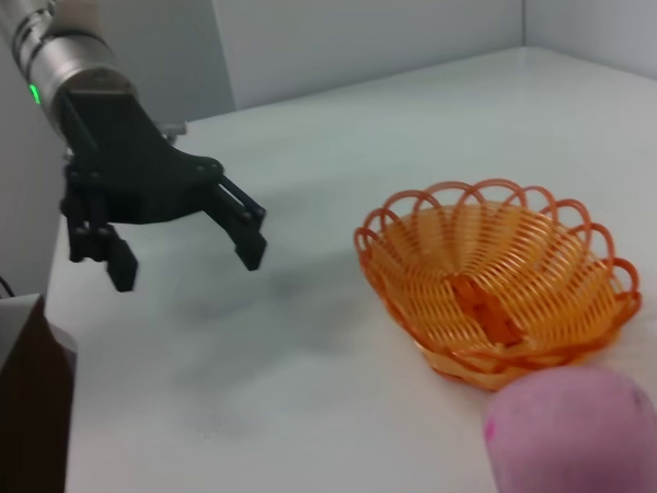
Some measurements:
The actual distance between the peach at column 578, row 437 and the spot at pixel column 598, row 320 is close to 10 cm.
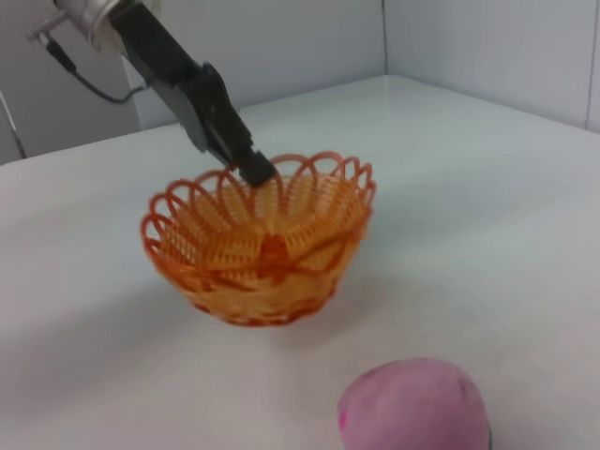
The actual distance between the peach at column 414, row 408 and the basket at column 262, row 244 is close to 20 cm.
